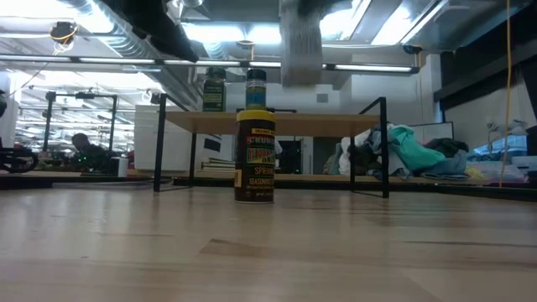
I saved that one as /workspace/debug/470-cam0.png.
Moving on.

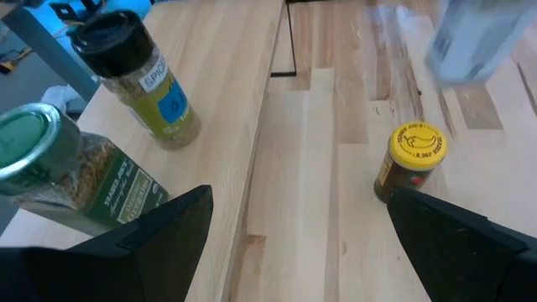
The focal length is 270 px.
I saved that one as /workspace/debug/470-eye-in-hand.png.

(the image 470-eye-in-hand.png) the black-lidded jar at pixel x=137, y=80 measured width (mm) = 41
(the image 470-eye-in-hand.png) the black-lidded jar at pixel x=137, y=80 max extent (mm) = 111
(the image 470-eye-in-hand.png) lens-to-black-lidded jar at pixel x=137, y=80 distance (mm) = 184
